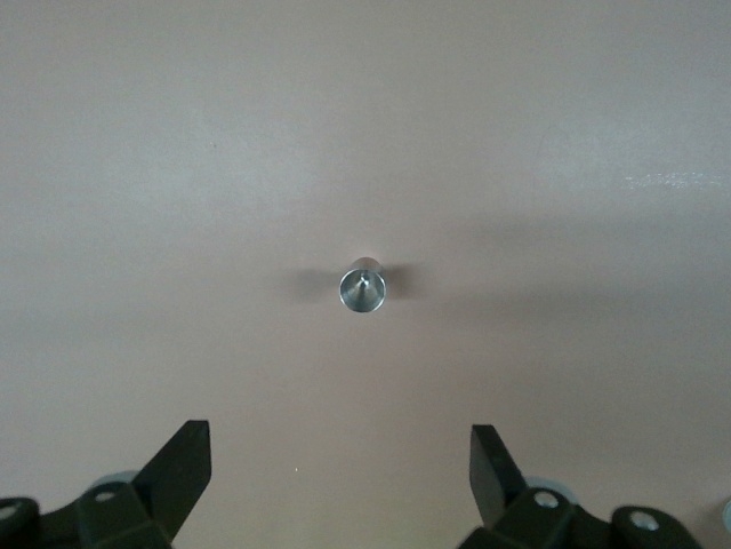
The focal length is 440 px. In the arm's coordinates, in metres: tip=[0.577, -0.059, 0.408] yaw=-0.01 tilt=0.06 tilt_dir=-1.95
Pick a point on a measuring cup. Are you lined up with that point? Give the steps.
Measuring cup: at (362, 287)
Where the gripper would land: (366, 294)
Offset right in the image ≈ -0.004 m
Offset up in the image ≈ 0.007 m
Image right, in the arm's axes = (cos(yaw), sin(yaw)) = (cos(-0.01), sin(-0.01)) = (1.000, -0.010)
Image up, in the arm's axes = (-sin(yaw), cos(yaw)) = (0.010, 1.000)
Move = offset right * image right + offset up * image up = -0.004 * (1.000, -0.010) + 0.007 * (0.010, 1.000) = (-0.004, 0.007) m
New position = tip + move = (0.577, -0.059) + (-0.004, 0.007) = (0.573, -0.052) m
Length of the move = sqrt((-0.004)^2 + 0.007^2) = 0.008 m
Lined up (within 0.02 m)? 0.008 < 0.02, so yes
